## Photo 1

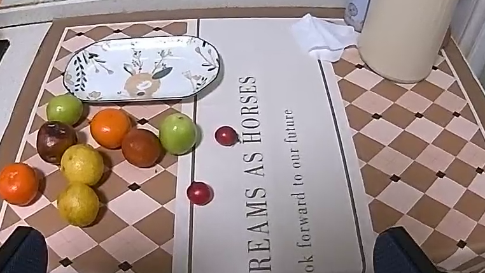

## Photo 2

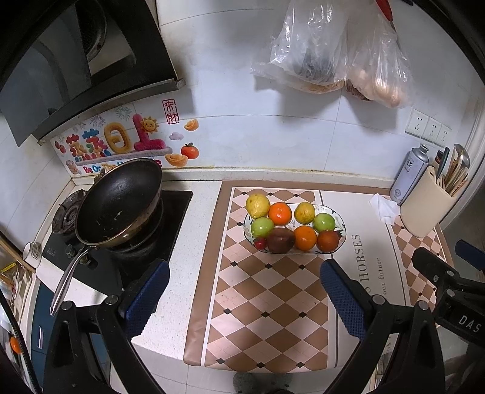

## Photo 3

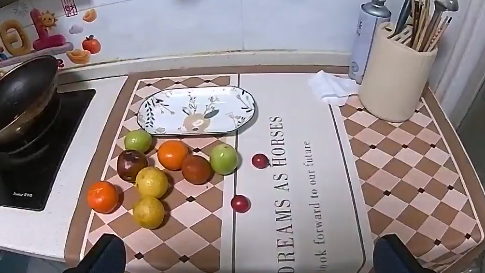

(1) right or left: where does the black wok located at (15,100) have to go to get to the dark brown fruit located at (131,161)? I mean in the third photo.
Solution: Right
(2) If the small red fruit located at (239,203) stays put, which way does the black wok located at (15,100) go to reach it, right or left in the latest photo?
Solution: Right
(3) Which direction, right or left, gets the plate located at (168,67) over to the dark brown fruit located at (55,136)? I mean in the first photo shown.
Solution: Left
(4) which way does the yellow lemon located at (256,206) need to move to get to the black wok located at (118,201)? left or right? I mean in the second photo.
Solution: Left
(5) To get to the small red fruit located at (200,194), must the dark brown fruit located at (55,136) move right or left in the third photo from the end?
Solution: Right
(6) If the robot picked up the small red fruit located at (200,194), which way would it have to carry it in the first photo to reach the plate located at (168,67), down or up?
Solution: Up
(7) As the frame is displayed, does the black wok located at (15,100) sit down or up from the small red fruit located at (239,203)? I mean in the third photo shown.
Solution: Up
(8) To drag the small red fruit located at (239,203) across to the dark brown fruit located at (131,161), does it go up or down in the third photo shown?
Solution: Up
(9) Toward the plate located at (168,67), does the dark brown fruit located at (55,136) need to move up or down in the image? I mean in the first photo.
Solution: Up
